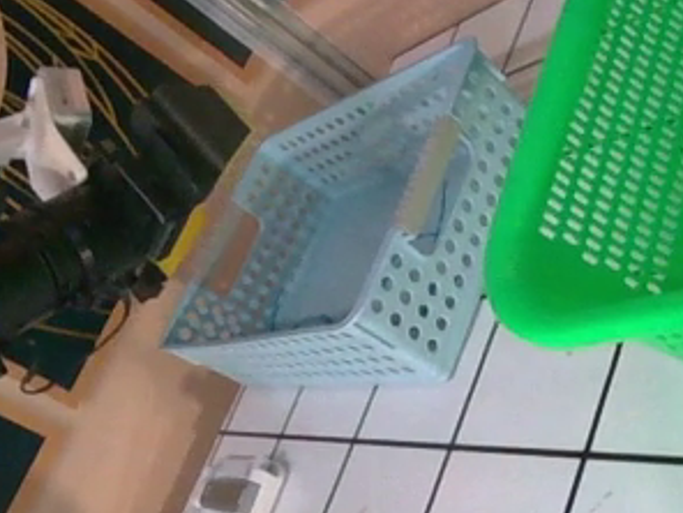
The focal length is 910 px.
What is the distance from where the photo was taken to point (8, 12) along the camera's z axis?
796 millimetres

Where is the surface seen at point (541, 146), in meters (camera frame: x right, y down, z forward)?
(0.090, -0.049, 0.414)

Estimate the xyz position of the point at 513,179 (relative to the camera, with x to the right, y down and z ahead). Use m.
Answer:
(0.076, -0.034, 0.408)

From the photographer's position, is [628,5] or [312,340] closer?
[628,5]

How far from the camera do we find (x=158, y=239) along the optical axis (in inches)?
19.95

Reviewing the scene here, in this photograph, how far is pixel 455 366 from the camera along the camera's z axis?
541 mm

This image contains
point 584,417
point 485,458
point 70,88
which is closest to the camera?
point 584,417

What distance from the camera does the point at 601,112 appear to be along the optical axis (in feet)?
1.418

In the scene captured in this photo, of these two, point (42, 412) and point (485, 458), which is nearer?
point (485, 458)

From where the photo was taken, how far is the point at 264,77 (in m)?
0.918

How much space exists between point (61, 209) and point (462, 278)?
0.232 metres

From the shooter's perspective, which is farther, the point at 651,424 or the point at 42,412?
the point at 42,412

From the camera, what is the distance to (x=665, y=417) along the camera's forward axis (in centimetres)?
39.6

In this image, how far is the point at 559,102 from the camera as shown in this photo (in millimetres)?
424

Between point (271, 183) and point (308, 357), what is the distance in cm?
25.3

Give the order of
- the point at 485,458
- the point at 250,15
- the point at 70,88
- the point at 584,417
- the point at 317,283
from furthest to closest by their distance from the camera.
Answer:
the point at 250,15 > the point at 317,283 > the point at 70,88 > the point at 485,458 > the point at 584,417

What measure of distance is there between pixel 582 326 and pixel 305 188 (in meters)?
0.516

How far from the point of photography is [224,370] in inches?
28.09

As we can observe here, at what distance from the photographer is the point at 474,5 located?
2.617 feet

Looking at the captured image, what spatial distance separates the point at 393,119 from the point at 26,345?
359mm

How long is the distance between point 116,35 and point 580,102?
1.761ft

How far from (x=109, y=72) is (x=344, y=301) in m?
0.322

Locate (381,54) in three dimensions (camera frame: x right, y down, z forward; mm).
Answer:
(40, -197, 912)
